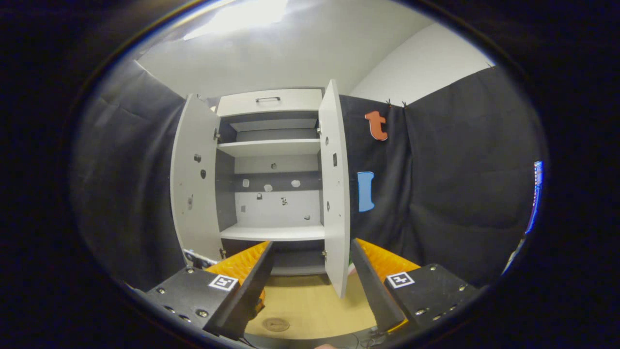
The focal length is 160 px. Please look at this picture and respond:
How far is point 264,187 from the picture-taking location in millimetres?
853

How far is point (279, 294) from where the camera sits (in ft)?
1.698

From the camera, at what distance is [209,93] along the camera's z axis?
6.176 ft

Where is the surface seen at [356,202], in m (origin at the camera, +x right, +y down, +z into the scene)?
(0.320, 0.197, 1.044)

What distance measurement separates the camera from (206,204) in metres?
0.487

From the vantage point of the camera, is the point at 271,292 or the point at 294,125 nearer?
the point at 271,292

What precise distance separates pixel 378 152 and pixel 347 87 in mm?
1967

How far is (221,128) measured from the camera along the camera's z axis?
1.997 ft

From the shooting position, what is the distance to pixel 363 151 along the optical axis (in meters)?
1.058

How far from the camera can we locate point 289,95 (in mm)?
641

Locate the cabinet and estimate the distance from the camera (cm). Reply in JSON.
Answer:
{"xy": [273, 194], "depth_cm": 85.9}

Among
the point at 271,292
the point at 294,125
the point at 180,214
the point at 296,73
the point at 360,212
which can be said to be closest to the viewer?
the point at 180,214

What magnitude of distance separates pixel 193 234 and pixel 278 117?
676mm

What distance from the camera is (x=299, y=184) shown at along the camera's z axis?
2.884ft

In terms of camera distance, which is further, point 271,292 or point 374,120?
point 374,120

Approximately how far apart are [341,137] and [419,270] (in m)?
0.363

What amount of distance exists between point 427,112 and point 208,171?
152.6 centimetres

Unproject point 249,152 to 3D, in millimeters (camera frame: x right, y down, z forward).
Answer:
(-315, -149, 743)
